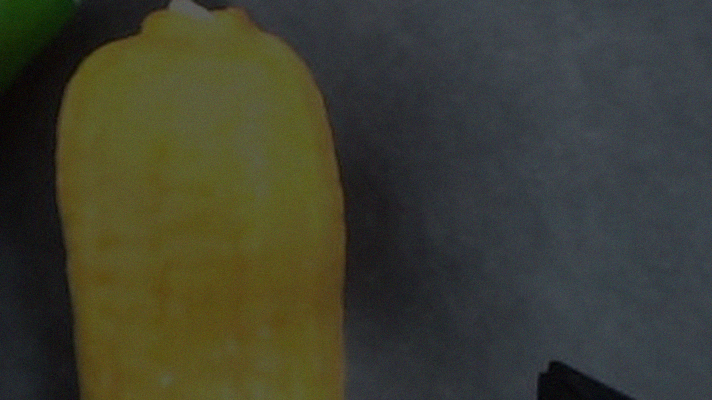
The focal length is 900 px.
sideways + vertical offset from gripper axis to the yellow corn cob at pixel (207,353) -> Needs 4 millimetres left and 9 millimetres up to point at the yellow corn cob at pixel (207,353).
